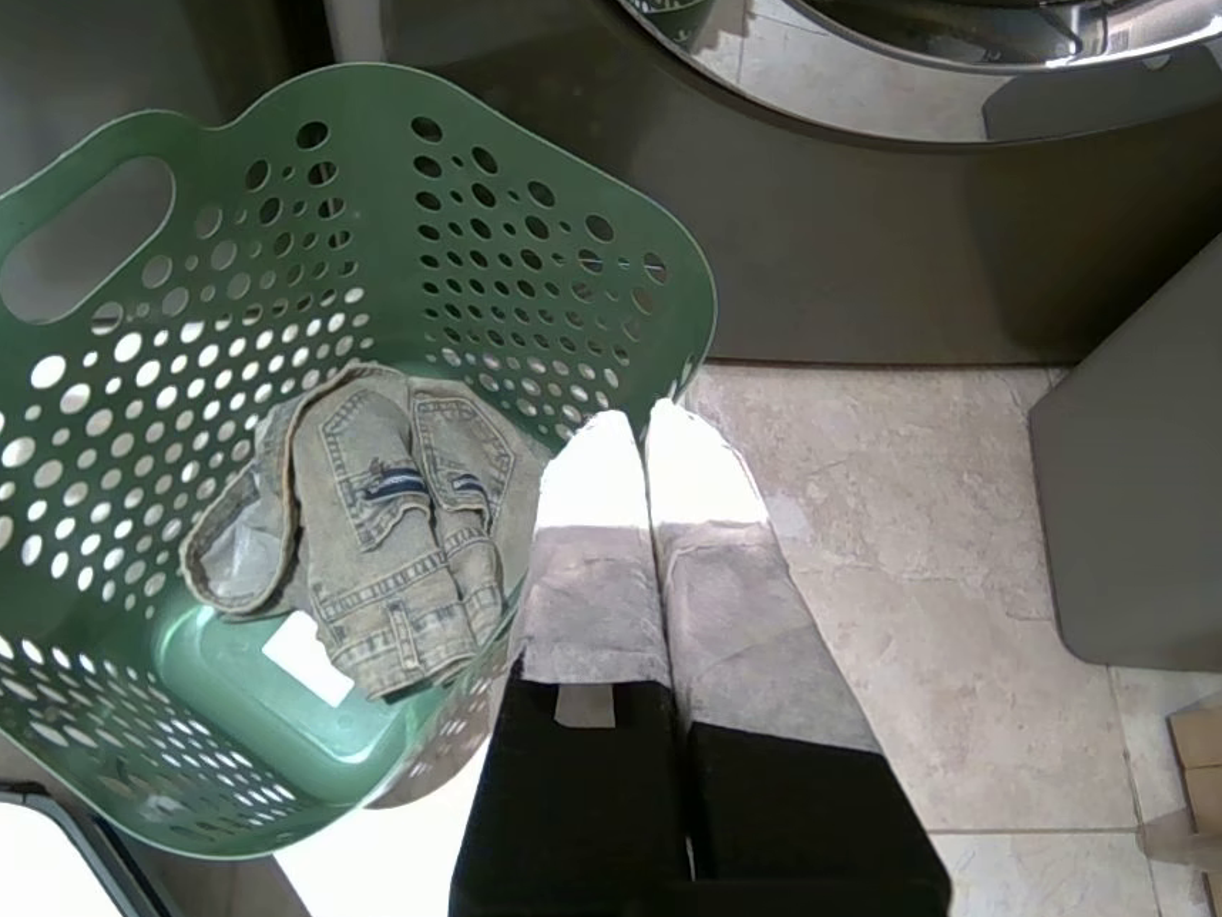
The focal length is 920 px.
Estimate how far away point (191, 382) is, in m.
0.553
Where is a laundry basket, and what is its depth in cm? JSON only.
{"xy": [393, 234], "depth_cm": 60.3}
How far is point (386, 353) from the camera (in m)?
0.717
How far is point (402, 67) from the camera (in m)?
0.481
